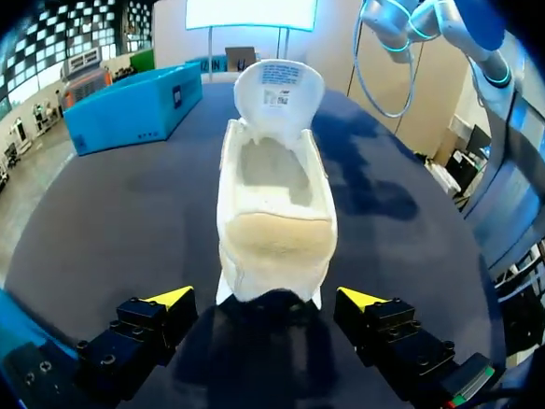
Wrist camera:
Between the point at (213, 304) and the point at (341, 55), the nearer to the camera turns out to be the point at (213, 304).
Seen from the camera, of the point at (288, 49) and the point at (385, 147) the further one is the point at (288, 49).
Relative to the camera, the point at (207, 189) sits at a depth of 26.2 cm.
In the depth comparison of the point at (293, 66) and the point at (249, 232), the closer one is the point at (249, 232).
